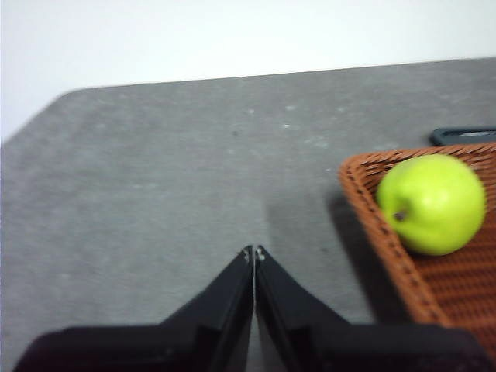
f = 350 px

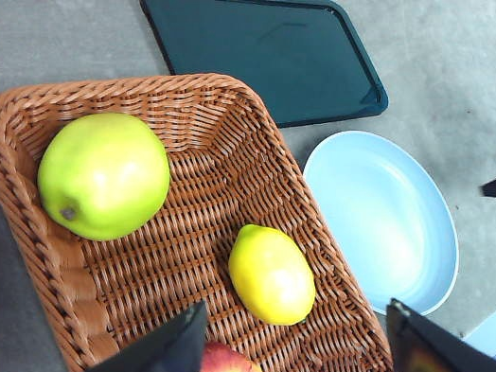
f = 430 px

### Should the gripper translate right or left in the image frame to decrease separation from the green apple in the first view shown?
Right

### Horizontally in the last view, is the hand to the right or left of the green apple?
Right

